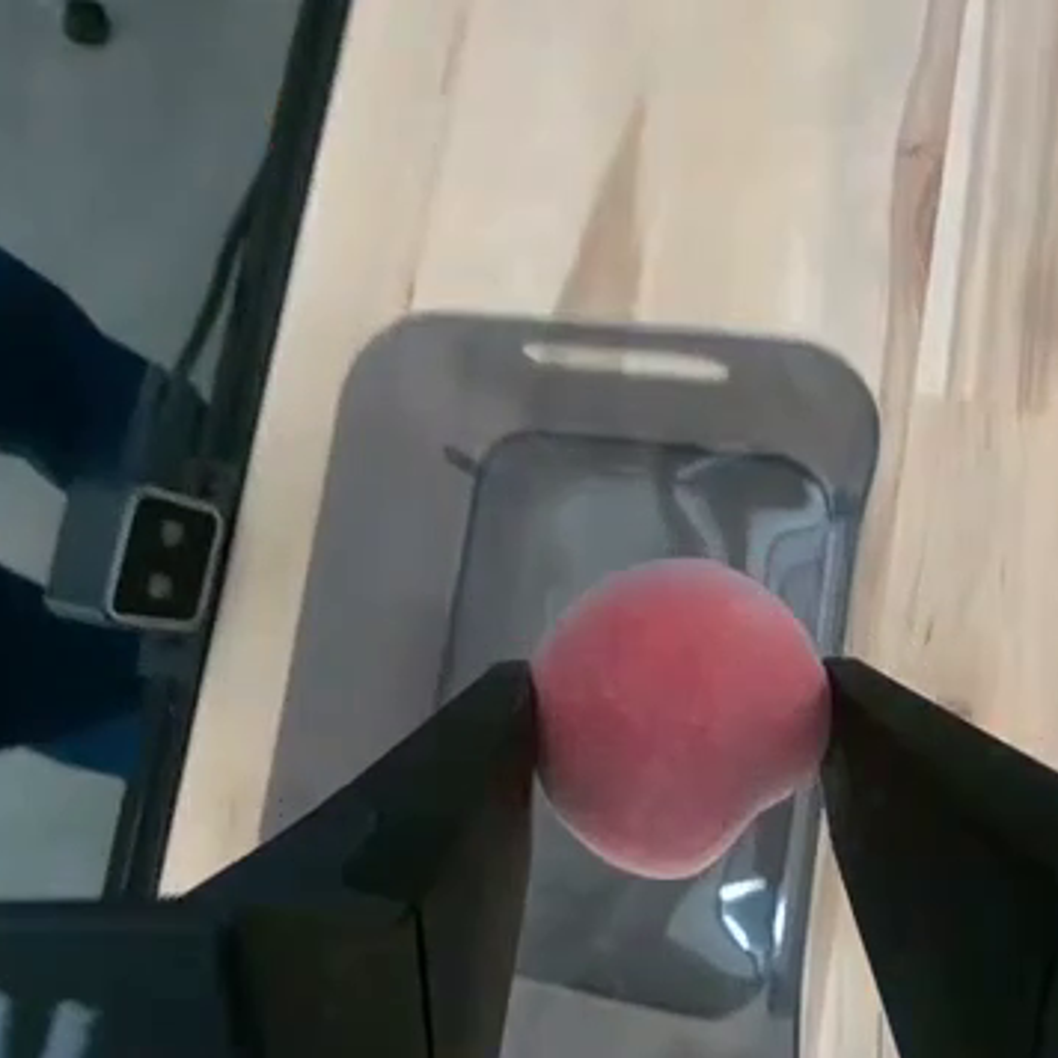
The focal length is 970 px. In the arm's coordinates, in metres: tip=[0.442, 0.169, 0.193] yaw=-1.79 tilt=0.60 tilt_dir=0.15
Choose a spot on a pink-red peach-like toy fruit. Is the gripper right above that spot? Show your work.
Pink-red peach-like toy fruit: pixel (679, 711)
Spot straight below the gripper: (691, 699)
Error right in the picture ≈ 0.000 m
Error up in the picture ≈ -0.002 m
Picture right, in the arm's axes = (cos(yaw), sin(yaw)) = (cos(-1.79), sin(-1.79)) = (-0.217, -0.976)
Picture up, in the arm's axes = (-sin(yaw), cos(yaw)) = (0.976, -0.217)
Move = error right * picture right + error up * picture up = 0.000 * (-0.217, -0.976) + (-0.002) * (0.976, -0.217) = (-0.002, 0.000) m
Goal = tip + move = (0.442, 0.169) + (-0.002, 0.000) = (0.440, 0.169) m
Distance to move = sqrt((-0.002)^2 + 0.000^2) = 0.002 m
Lined up (within 0.02 m)? 0.002 < 0.02, so yes
